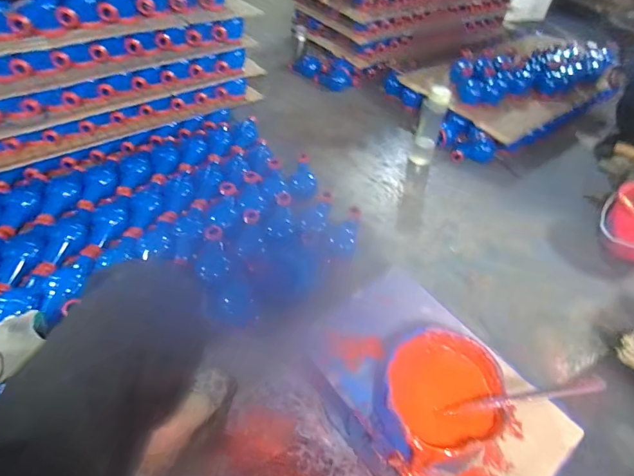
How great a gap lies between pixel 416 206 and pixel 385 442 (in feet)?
2.738

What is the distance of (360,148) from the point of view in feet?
4.828

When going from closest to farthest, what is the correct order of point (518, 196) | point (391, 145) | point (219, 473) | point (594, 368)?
point (219, 473), point (594, 368), point (518, 196), point (391, 145)

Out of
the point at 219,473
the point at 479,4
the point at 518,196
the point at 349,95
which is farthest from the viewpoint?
the point at 479,4

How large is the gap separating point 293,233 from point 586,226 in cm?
93.4

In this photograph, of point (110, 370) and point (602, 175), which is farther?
point (602, 175)

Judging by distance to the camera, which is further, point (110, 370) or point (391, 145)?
point (391, 145)

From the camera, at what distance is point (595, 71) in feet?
5.518

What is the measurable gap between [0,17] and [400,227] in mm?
1104

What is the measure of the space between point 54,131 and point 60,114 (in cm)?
5.4

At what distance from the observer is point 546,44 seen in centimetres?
182.7

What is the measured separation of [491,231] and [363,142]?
0.614 m

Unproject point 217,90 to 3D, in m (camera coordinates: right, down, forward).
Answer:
(-0.338, -0.503, 1.303)

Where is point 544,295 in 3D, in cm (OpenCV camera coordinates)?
(58.0, 14.5, 96.7)

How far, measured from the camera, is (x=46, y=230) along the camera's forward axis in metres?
0.980

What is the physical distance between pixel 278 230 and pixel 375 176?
18.29 inches

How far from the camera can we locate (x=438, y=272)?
3.384ft

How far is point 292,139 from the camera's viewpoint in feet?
4.967

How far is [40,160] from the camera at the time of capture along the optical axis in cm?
112.0

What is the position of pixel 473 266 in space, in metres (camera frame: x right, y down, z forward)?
(0.439, 0.079, 1.067)

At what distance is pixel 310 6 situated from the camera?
1828 millimetres

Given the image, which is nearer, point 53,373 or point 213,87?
point 53,373

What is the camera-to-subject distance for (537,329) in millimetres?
947
